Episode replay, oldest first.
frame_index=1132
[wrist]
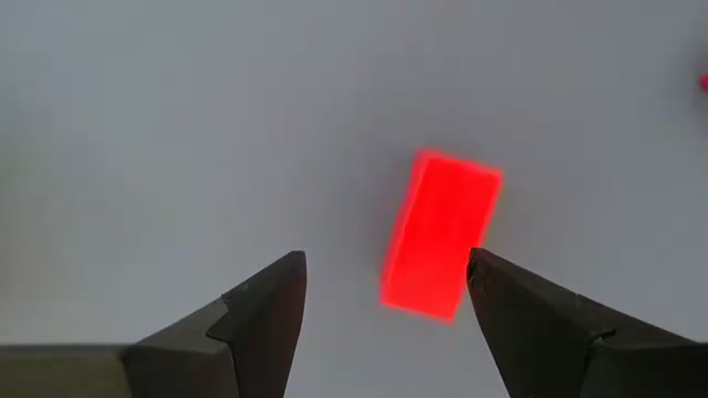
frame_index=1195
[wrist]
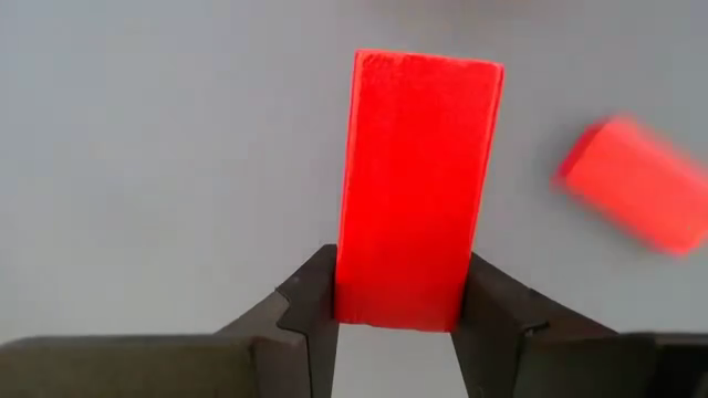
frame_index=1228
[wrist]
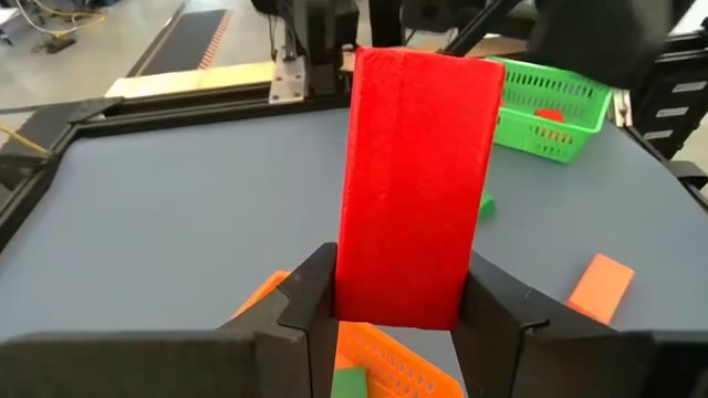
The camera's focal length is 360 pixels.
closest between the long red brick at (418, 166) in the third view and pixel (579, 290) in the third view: the long red brick at (418, 166) in the third view
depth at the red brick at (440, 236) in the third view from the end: 13.7 centimeters
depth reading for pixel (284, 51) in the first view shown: 15.6 centimeters
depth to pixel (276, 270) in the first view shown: 8.7 centimeters
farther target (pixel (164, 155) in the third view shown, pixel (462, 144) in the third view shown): pixel (164, 155) in the third view shown
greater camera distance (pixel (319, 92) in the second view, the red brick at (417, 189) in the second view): pixel (319, 92) in the second view
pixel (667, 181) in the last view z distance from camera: 37.1 centimeters
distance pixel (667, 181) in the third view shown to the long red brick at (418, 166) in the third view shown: 42.9 centimeters
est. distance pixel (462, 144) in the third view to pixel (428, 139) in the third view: 0.7 centimeters
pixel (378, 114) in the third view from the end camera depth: 15.8 centimeters
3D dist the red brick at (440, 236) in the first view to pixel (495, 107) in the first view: 6.3 centimeters
